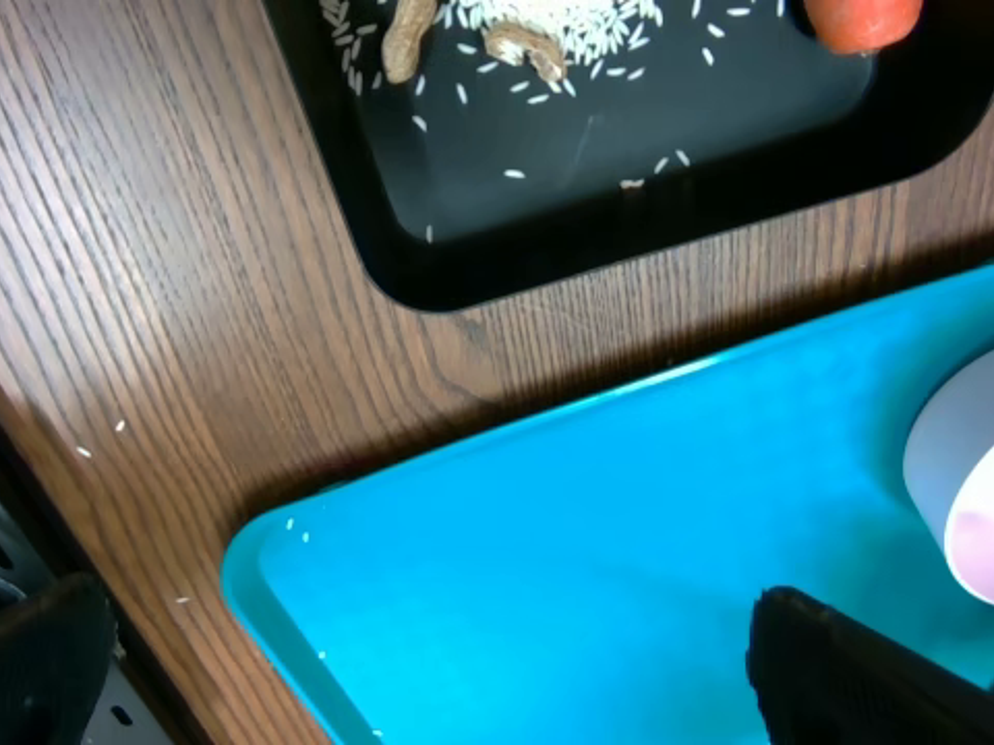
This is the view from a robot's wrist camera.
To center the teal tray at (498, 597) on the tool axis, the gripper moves 1.3 inches to the right and 6.8 inches down.
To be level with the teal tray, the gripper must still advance 7.0 inches.
